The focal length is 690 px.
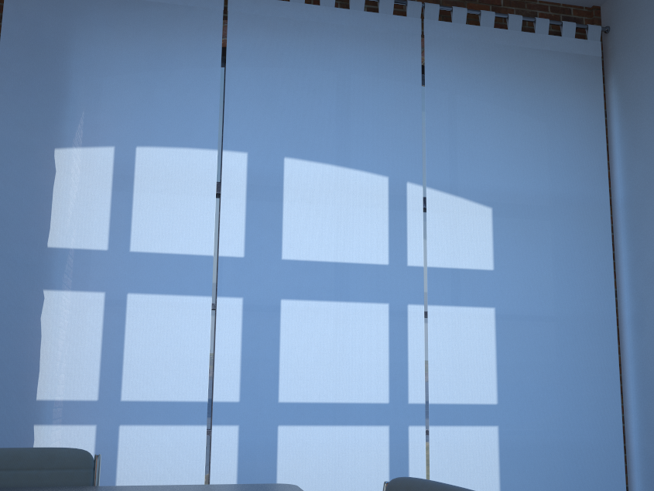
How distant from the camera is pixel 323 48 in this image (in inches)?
181

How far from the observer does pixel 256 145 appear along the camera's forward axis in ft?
14.3

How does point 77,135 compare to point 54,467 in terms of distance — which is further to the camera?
point 77,135

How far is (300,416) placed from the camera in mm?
4073

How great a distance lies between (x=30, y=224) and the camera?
3.97 m

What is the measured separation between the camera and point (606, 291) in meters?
4.68

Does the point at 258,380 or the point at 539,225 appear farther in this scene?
the point at 539,225

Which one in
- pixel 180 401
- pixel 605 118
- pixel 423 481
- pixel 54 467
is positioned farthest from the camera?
pixel 605 118

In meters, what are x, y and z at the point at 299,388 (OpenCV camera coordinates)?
(-0.16, 0.86, 4.11)

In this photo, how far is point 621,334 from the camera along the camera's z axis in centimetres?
469

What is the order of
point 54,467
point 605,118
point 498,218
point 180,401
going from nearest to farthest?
1. point 54,467
2. point 180,401
3. point 498,218
4. point 605,118

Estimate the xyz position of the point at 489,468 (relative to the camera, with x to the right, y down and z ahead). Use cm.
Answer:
(102, 140, 426)

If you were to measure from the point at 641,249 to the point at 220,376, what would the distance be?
9.41 feet

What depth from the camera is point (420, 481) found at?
1.71 metres

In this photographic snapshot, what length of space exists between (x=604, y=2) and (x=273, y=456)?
403 centimetres

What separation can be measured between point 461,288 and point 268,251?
4.21 ft

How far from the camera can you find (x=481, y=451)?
427cm

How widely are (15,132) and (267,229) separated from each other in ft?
5.19

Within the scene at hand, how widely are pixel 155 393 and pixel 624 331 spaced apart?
3124mm

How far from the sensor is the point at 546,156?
479 cm

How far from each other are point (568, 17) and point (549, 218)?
160 cm

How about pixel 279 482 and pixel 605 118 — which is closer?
pixel 279 482

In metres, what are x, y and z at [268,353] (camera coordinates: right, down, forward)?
(-0.35, 0.65, 4.11)
